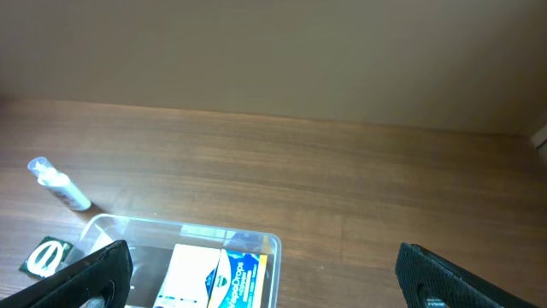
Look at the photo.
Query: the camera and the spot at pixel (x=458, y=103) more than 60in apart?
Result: no
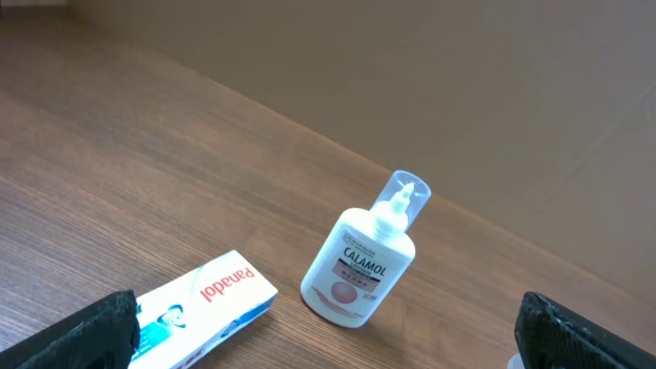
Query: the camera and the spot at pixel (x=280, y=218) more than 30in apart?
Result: no
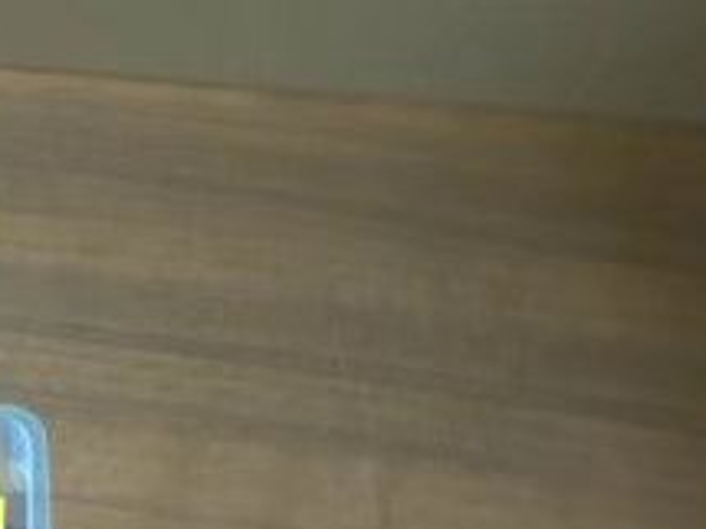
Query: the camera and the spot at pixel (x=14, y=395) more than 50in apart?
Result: no
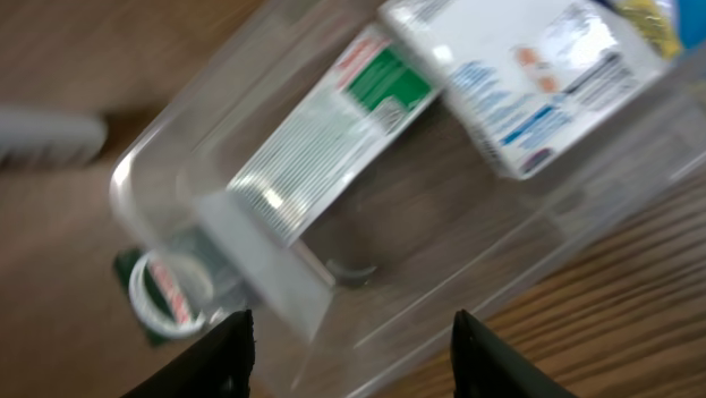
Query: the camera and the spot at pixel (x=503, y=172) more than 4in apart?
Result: yes
